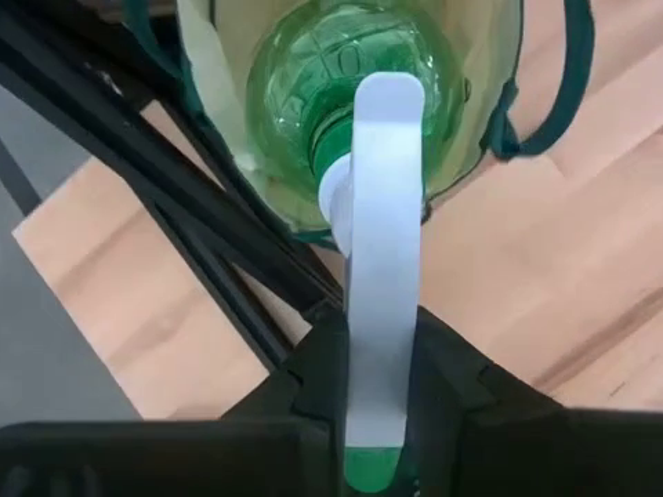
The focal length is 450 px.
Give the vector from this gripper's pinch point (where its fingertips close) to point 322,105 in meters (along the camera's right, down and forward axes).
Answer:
(-0.013, -0.066, 0.039)

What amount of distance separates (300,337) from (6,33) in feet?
0.758

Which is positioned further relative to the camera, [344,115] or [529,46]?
[529,46]

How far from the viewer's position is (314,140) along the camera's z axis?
0.481ft

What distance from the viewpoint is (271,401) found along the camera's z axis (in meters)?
0.061

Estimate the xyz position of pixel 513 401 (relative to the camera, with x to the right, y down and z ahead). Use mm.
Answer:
(26, 22, 63)

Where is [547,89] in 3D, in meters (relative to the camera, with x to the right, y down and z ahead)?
(0.144, -0.106, 0.297)

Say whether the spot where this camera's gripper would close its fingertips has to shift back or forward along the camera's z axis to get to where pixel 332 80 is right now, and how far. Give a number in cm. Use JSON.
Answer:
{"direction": "forward", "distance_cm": 3.8}

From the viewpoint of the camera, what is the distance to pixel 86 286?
0.348 metres

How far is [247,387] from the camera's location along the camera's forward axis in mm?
327

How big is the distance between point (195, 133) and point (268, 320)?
0.470ft

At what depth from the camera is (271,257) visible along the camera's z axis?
23.0 cm

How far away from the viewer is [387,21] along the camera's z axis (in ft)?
0.482

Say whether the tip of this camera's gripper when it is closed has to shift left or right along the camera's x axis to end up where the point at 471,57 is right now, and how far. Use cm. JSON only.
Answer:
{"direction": "right", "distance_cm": 4.1}

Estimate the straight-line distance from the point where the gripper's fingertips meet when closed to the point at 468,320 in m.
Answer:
0.219

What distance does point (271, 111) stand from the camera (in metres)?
0.157

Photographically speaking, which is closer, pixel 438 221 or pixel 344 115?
pixel 344 115

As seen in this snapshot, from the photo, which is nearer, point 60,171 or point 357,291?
point 357,291

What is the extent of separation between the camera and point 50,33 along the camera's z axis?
6.04 inches

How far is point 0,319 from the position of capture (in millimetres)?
1285

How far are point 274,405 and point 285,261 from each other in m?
0.178

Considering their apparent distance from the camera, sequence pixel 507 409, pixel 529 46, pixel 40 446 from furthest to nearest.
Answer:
pixel 529 46
pixel 507 409
pixel 40 446

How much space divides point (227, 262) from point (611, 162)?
0.879 feet

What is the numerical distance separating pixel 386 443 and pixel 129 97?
29.6cm

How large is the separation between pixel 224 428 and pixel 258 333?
0.927ft

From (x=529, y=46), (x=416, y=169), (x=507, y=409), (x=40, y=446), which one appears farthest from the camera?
(x=529, y=46)

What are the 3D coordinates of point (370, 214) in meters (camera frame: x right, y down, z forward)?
(0.008, -0.007, 0.089)
